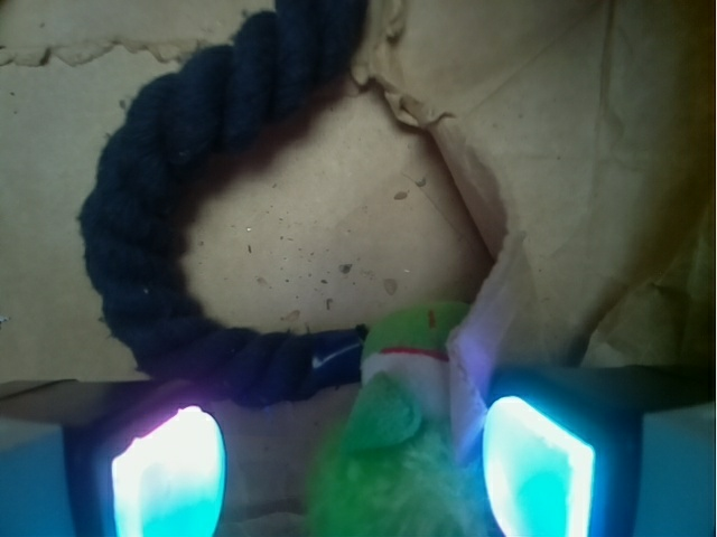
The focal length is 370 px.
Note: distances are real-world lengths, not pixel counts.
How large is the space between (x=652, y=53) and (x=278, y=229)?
0.10 metres

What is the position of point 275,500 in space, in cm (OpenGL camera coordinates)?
(-1.7, -5.8, -9.1)

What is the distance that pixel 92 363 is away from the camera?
0.09 meters

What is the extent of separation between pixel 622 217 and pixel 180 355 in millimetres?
109

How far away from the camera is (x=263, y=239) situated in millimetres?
88

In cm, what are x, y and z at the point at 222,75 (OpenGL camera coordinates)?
(-2.1, 3.6, -6.5)

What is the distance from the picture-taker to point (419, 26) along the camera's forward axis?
0.08 metres

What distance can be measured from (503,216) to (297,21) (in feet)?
0.20

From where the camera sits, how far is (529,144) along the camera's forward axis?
8.7 cm

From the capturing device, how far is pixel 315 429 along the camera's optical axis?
9.2 centimetres

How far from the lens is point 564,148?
0.09 m

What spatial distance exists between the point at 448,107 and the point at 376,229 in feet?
0.11

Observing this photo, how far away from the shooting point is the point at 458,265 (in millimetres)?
93

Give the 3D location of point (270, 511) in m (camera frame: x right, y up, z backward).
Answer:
(-0.018, -0.061, -0.091)

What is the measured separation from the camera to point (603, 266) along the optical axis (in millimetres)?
89

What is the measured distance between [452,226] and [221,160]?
0.190 feet

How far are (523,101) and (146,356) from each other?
0.339ft

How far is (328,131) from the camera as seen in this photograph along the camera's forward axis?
0.09m
